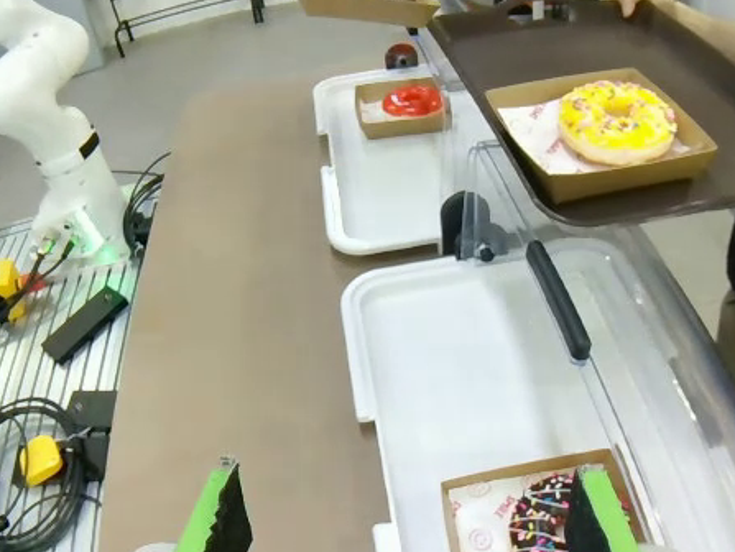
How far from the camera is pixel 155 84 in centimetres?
322.3

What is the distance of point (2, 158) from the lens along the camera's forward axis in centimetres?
304.5

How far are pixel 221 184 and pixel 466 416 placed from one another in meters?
0.513

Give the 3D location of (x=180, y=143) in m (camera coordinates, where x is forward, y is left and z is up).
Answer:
(0.951, 0.312, 0.225)

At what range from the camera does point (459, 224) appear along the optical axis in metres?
0.640

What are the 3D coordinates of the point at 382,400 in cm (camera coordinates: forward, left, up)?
(53.0, -1.3, -11.2)

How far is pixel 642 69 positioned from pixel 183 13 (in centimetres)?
411.7

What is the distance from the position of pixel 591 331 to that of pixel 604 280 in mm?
51

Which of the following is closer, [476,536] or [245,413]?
[476,536]

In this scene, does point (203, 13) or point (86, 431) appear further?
point (203, 13)

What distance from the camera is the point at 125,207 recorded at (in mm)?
1018

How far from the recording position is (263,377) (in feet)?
1.896

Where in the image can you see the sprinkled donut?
(551, 534)

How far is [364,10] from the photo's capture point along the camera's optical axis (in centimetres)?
56.9

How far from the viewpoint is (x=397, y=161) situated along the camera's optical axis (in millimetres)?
803

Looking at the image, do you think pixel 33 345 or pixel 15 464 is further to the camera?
pixel 33 345

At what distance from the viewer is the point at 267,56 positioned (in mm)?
3252

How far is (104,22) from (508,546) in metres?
4.385
